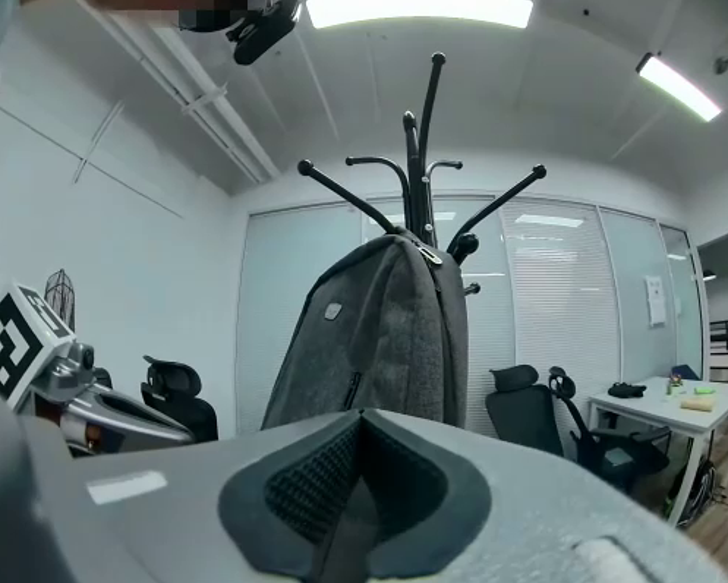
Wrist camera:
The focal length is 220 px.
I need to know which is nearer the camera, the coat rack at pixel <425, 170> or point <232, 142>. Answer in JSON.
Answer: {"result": "coat rack at pixel <425, 170>"}
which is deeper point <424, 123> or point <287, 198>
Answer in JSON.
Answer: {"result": "point <287, 198>"}
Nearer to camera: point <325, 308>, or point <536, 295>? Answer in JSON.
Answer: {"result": "point <325, 308>"}
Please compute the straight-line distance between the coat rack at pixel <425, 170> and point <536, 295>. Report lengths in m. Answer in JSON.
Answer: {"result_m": 1.51}
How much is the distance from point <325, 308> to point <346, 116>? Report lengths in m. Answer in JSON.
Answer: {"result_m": 2.43}
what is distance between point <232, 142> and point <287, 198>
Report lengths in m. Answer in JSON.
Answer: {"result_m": 0.66}
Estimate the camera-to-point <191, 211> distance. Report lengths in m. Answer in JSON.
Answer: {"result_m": 1.47}
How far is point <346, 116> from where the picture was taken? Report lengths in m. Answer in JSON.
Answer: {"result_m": 1.91}
